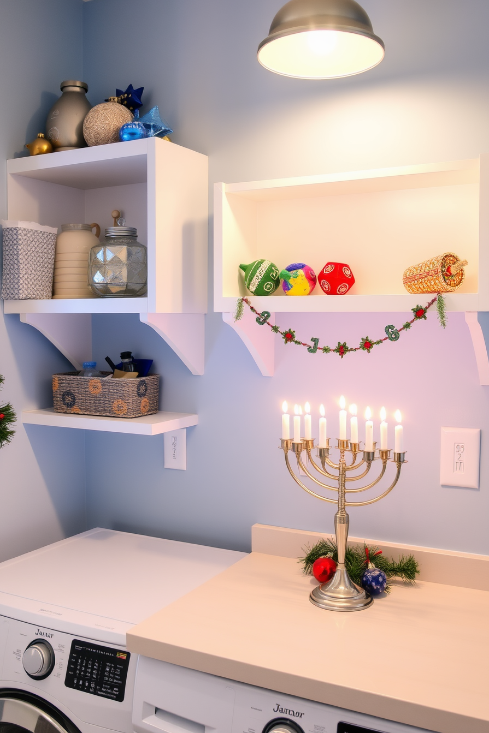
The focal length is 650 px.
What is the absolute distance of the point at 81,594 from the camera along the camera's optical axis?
157 cm

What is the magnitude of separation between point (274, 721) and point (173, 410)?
38.7 inches

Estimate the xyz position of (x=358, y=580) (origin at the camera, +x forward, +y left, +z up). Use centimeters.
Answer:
(151, -26, -50)

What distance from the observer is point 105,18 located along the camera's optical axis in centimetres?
201

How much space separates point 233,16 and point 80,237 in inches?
29.6

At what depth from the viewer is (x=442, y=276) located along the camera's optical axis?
4.38 feet

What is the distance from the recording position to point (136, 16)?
6.40 ft

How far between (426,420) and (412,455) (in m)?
0.10

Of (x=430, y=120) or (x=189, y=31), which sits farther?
(x=189, y=31)

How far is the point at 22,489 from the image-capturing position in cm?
193

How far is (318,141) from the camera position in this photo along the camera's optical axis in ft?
5.50

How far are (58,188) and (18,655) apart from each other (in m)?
1.31

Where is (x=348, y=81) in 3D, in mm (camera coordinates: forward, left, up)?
(1624, -263, 724)

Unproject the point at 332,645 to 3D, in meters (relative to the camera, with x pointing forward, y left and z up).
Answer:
(1.25, -0.17, -0.53)

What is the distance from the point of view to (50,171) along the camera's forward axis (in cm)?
181

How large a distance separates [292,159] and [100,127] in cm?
52

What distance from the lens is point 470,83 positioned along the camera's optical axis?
1.48 metres

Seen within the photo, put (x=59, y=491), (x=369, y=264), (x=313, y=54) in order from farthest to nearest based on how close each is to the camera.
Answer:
(x=59, y=491)
(x=369, y=264)
(x=313, y=54)

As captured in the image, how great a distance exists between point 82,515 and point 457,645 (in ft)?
4.32

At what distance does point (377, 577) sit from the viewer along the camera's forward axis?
1.46 metres

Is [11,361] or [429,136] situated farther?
[11,361]

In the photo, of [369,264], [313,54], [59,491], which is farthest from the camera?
[59,491]
